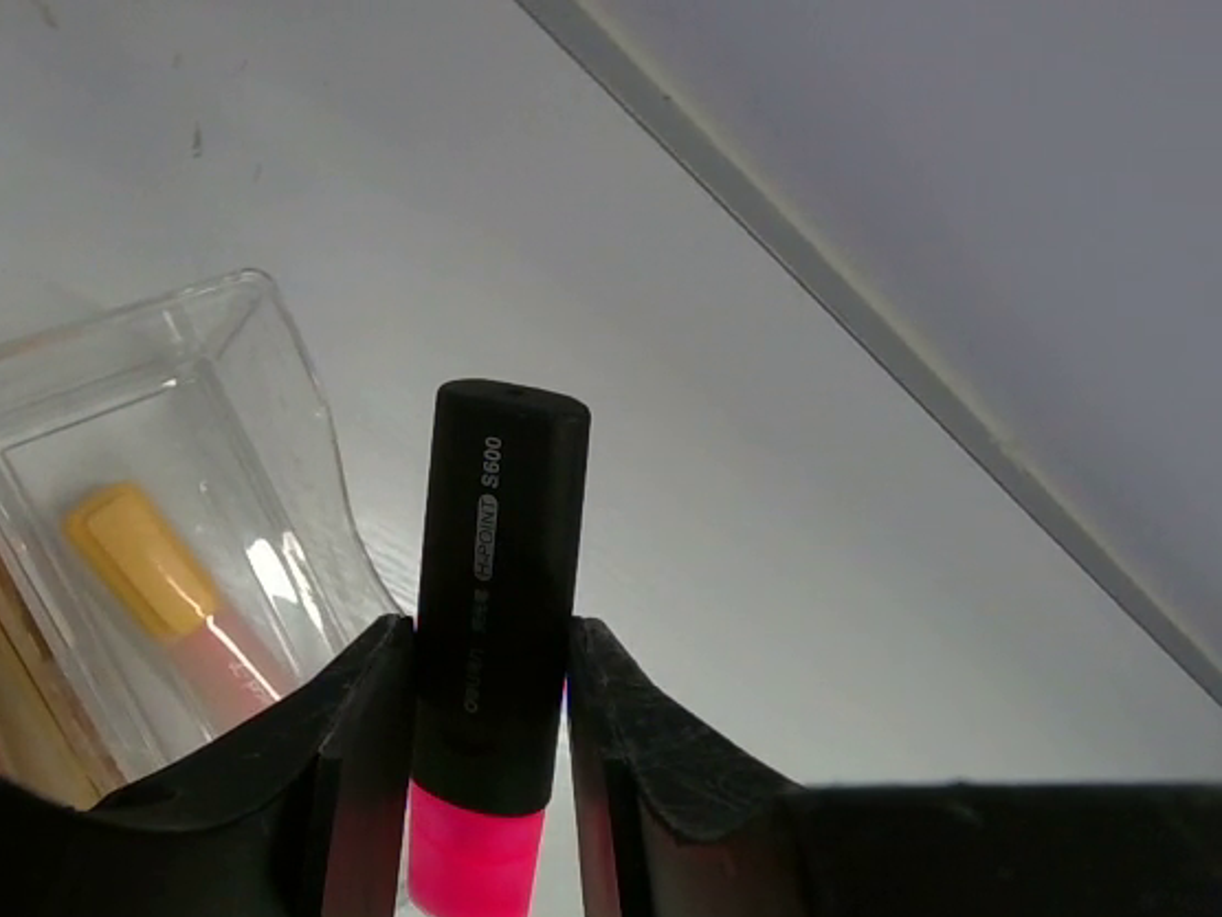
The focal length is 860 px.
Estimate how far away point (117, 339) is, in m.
0.216
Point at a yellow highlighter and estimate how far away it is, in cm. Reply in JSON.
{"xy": [119, 533], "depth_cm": 22.9}
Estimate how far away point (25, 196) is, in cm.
24.1
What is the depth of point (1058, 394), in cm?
47.2
